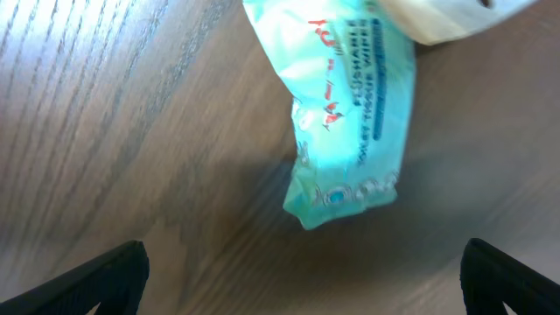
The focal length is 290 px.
The Euclidean distance from the spot at [466, 264] to the teal packet at [350, 113] measures 2.6 in.
Seen from the camera, the teal packet at [350, 113] lies further off than the spot at [466, 264] by about 1.1 in.
The spot at [382, 79] lies at roughly 4.6 in from the camera.
The z-distance from the camera to the spot at [242, 109] is 6.1 in.
Depth comparison of the spot at [14, 191] and the spot at [351, 293]: the farther is the spot at [351, 293].
The spot at [242, 109] and the spot at [266, 302] are 6.2 in apart.
The estimated depth of the spot at [290, 34] from the camera is 4.3 in.
The distance between the camera and the spot at [266, 302] comes out to 8.9 in.
